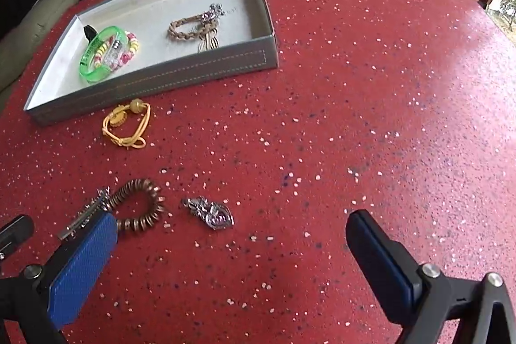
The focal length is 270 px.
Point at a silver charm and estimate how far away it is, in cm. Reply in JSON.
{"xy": [216, 215], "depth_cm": 17.4}
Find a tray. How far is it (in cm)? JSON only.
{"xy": [165, 64], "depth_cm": 22.2}
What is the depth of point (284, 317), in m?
0.133
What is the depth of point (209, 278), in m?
0.156
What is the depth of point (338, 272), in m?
0.140
